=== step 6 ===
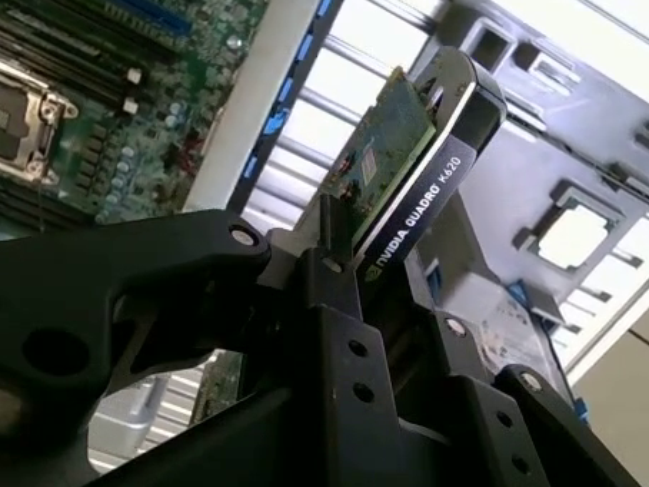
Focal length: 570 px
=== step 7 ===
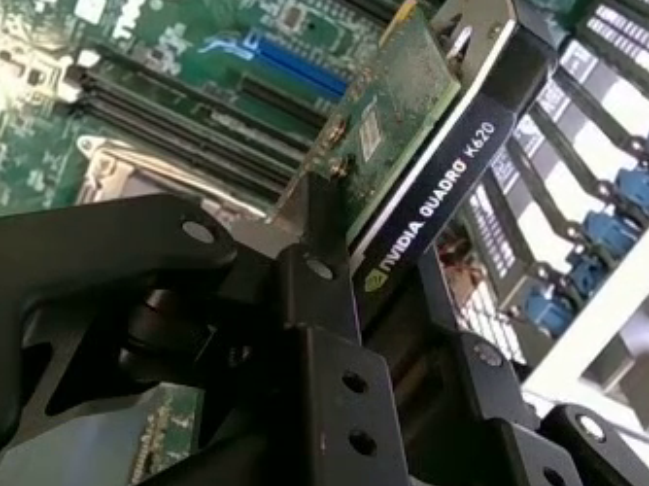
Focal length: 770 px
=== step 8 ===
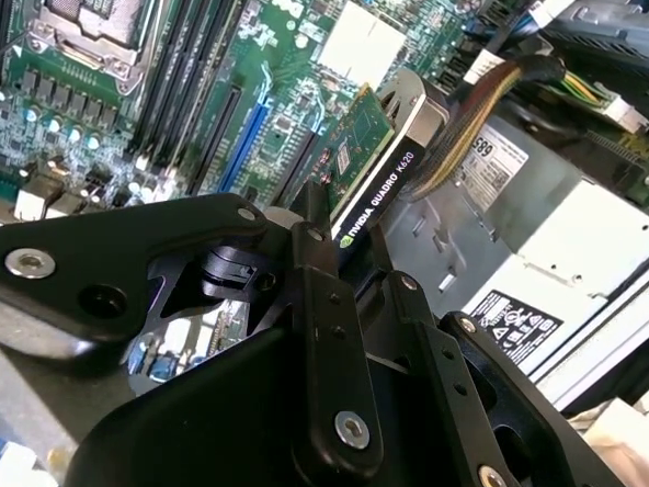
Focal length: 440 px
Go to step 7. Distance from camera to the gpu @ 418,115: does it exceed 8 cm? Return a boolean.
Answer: true
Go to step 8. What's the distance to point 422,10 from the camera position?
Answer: around 27.6 cm
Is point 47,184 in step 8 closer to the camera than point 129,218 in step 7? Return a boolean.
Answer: false
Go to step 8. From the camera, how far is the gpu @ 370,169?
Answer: around 12.3 cm
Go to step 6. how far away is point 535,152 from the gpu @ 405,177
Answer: around 32.1 cm
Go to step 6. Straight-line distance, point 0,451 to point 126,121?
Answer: around 36.1 cm
